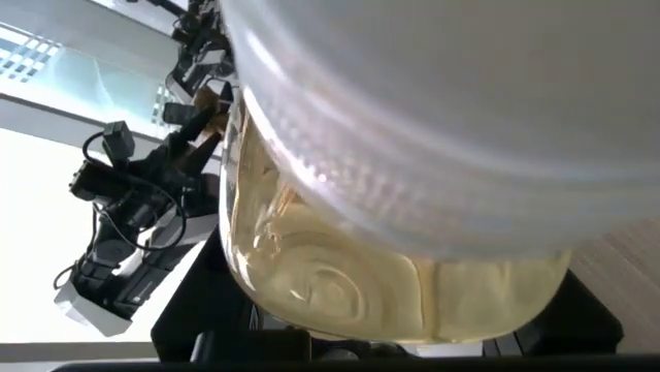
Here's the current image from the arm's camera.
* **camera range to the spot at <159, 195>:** 50.0 cm.
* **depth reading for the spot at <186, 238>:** 51.7 cm.
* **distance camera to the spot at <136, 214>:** 49.0 cm.
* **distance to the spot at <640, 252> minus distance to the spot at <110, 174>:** -15.7 cm.
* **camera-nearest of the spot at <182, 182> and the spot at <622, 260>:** The spot at <622, 260>.
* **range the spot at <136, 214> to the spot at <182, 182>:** 7.7 cm.
